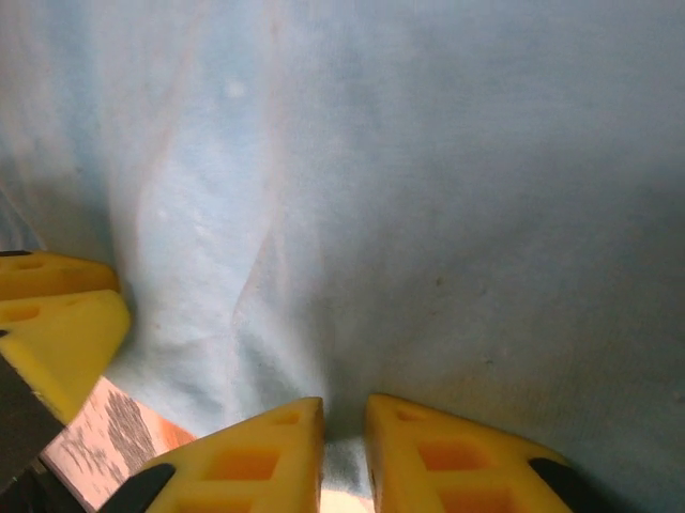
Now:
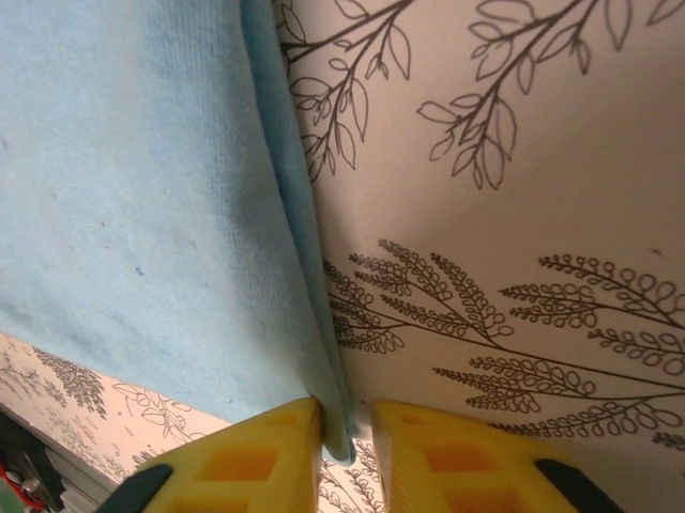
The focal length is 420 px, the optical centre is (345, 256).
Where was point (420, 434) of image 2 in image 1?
on the gripper
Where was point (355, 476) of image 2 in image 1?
out of view
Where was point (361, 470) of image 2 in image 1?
out of view
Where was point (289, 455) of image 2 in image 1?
on the gripper
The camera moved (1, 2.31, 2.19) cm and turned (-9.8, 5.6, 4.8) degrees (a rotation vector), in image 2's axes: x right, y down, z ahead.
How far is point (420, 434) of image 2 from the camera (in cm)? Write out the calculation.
In image 1: it moves with the camera, so can't triangulate
Depth by eye ≈ 7.2 cm
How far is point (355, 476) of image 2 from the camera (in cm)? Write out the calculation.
In image 1: out of view, so can't triangulate
Depth by eye ≈ 10.3 cm
